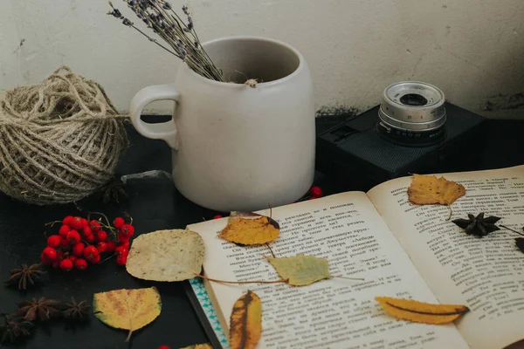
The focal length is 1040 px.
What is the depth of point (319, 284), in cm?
63.1
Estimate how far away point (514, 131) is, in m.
0.808
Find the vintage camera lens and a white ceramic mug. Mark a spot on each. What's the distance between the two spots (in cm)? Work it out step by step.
Vintage camera lens: at (412, 114), depth ≈ 70.7 cm
White ceramic mug: at (239, 126), depth ≈ 65.9 cm
Offset in the image plane ≈ 11.7 cm
Depth offset = 70.7 − 65.9 = 4.8 cm
Straight-line distance = √(offset in the image plane² + depth offset²) = √(11.7² + 4.8²) = 12.6 cm
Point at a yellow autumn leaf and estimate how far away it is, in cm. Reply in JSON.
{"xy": [421, 311], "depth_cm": 61.0}
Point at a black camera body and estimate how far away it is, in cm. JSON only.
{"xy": [393, 158], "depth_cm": 70.5}
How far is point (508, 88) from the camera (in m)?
0.825
